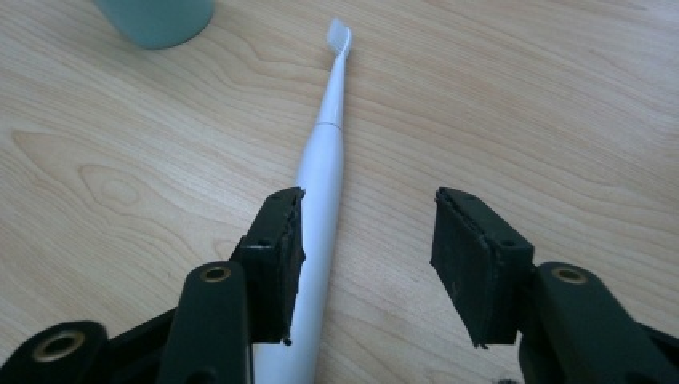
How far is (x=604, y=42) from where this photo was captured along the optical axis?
0.227 m

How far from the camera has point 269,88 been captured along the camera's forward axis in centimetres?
22.0

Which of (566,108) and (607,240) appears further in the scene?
(566,108)

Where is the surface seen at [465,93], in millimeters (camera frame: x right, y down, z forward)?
(77, -60, 212)

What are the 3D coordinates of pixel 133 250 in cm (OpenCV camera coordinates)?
(-10.4, 3.0, 17.6)

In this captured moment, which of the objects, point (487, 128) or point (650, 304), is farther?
point (487, 128)

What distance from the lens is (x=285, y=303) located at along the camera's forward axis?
2.96 inches

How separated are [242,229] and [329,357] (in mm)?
75

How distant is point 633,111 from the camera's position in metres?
0.202

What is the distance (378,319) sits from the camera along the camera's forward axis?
15.7cm

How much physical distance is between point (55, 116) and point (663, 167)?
1.167 ft

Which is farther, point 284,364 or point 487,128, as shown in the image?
point 487,128

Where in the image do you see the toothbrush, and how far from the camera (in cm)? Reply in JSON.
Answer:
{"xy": [321, 184], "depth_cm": 17.0}

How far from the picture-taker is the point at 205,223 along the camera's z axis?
0.594ft

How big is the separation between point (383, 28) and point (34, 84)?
23.7cm

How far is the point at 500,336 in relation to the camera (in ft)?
0.241

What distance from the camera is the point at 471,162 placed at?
0.191 metres

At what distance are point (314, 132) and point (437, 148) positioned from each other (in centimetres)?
7.0
